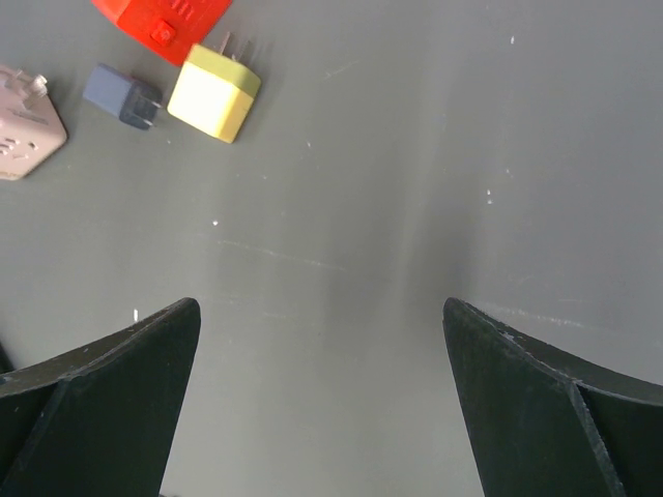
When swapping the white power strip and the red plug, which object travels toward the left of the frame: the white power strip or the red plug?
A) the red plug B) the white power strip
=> A
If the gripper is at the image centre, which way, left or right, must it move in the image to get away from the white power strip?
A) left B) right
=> B
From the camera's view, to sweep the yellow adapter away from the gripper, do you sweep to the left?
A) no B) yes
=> B
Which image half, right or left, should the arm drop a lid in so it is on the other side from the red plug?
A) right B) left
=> A
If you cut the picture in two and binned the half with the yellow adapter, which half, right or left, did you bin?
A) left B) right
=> A
